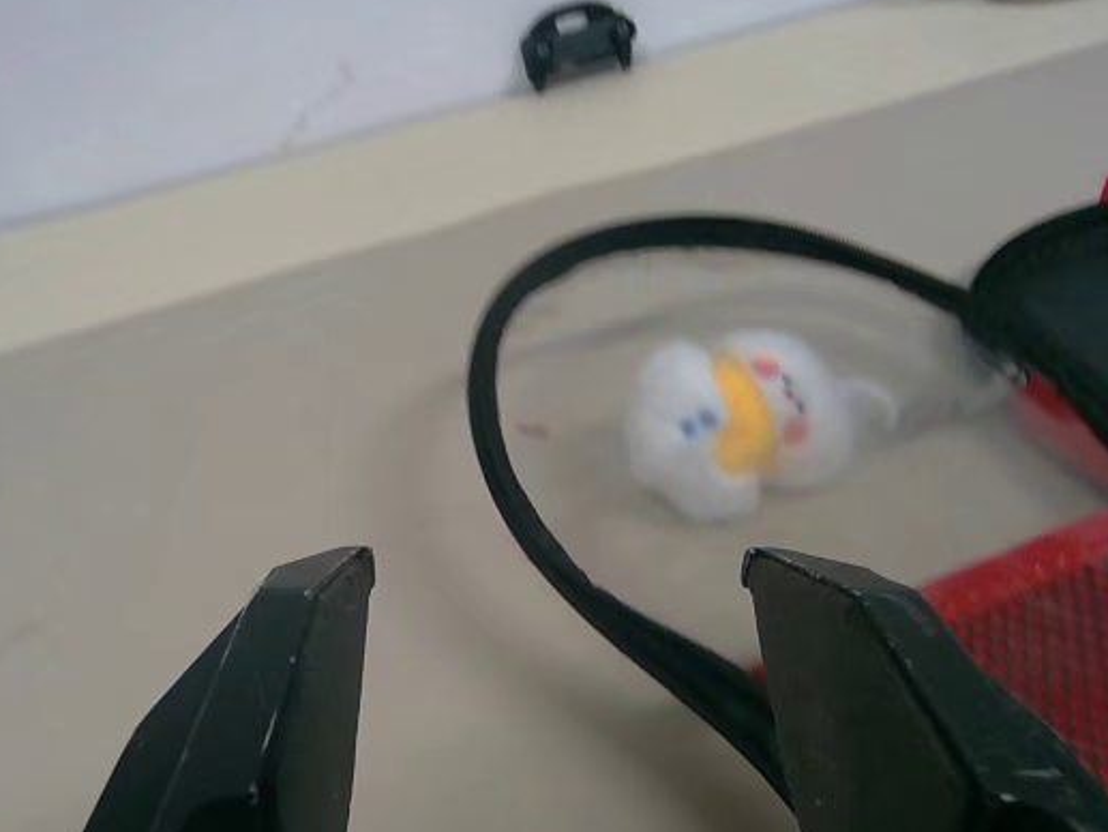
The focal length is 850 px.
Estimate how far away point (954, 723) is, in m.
0.064
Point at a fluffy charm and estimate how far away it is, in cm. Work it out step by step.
Position in the image: (746, 414)
Edges: (745, 330), (770, 485)
Apparent size = √((770 − 745)² + (485 − 330)²) = 157 px
Actual size ≈ 4.2 cm
Depth = focal length × actual size / apparent size = 850 × 4.2 / 157 = 22.7 cm
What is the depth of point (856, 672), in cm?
7.6
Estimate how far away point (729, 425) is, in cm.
21.2
